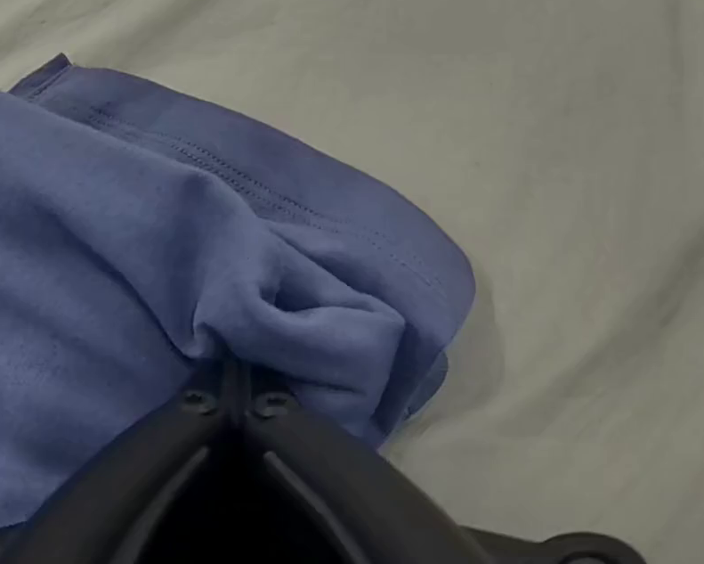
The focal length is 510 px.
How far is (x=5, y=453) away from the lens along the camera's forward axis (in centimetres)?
14.5

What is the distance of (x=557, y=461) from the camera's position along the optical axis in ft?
0.37

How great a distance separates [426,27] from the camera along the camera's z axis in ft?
0.51

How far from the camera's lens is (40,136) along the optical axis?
160 mm

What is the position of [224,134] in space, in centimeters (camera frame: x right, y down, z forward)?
(-4.7, -5.4, 17.8)

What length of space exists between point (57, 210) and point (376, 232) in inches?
4.42

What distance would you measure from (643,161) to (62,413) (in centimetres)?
19.9

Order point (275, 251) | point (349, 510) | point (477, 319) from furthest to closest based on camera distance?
point (275, 251)
point (477, 319)
point (349, 510)

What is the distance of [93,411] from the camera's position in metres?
0.15

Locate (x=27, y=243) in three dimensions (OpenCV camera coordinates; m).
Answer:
(-0.117, -0.009, 0.159)

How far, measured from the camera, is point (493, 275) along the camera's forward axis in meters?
0.13

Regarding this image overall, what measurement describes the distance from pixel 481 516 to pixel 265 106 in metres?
0.13

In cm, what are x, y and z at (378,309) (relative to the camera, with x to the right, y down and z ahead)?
(0.8, 0.9, 15.7)

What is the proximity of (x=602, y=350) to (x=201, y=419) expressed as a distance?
0.10m

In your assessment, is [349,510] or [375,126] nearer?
[349,510]

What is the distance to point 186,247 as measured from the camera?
15.8 cm

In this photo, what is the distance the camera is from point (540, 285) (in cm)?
12.6

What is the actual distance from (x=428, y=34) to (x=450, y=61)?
0.047ft

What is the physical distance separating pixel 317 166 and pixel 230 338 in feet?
0.23

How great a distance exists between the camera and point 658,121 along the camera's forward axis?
0.462ft

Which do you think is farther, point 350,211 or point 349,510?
point 350,211

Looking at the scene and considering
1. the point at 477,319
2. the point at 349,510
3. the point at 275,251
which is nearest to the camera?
the point at 349,510

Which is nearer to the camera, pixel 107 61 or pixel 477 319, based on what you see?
pixel 477 319
